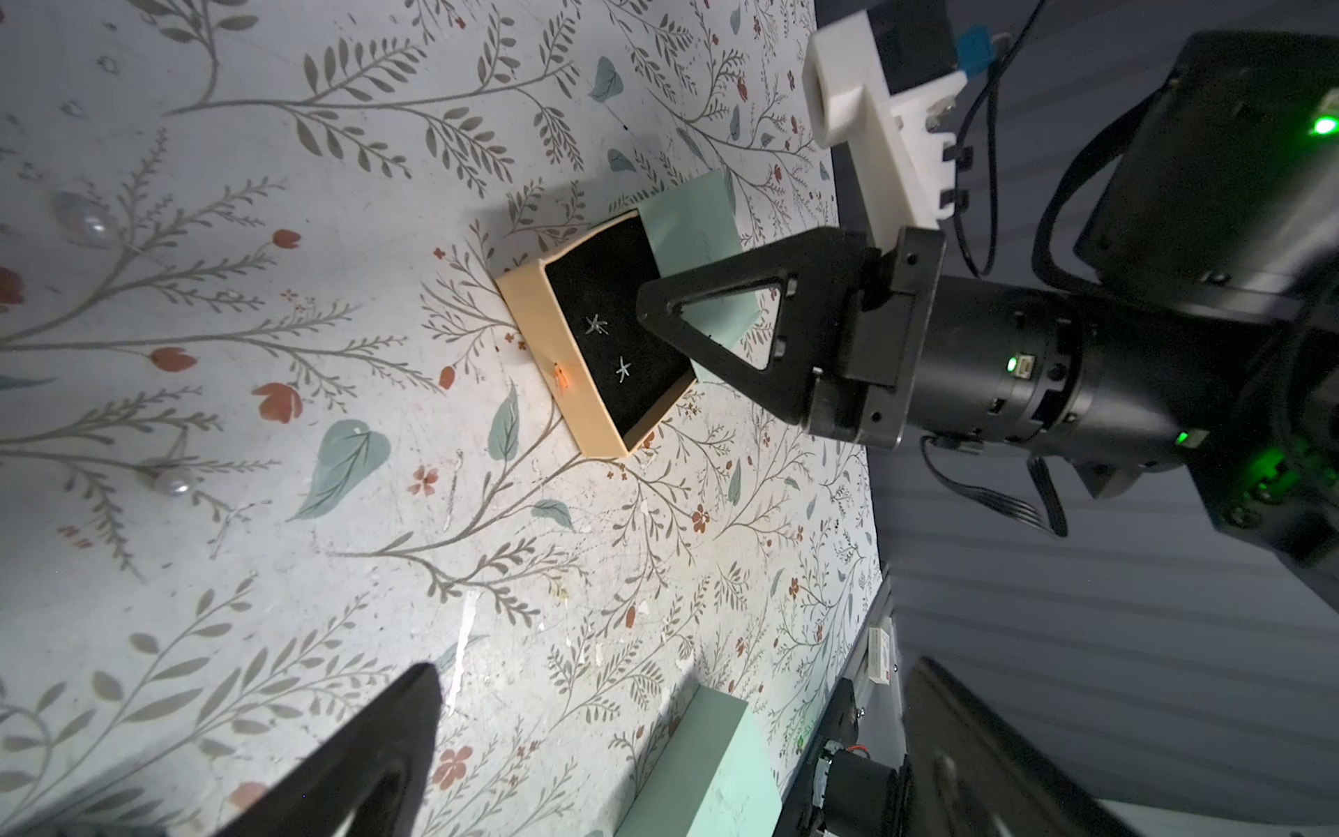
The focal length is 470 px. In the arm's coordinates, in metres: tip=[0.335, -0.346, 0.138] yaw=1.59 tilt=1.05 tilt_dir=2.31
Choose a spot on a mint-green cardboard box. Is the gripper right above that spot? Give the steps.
Mint-green cardboard box: pixel (708, 792)
Where the gripper would land: (405, 602)
Offset right in the picture ≈ 0.147 m
Offset up in the picture ≈ -0.112 m
Picture right, in the arm's axes = (cos(yaw), sin(yaw)) = (cos(1.59), sin(1.59)) = (-0.019, 1.000)
Picture up, in the arm's axes = (-sin(yaw), cos(yaw)) = (-1.000, -0.019)
Move = offset right × picture right + offset up × picture up = 0.147 × (-0.019, 1.000) + (-0.112) × (-1.000, -0.019) = (0.109, 0.149) m
New position = tip + move = (0.335, -0.346) + (0.109, 0.149) = (0.444, -0.197) m
Length of the move = √(0.109² + 0.149²) = 0.185 m
Lined up (within 0.02 m)? 0.185 ≥ 0.02, so no
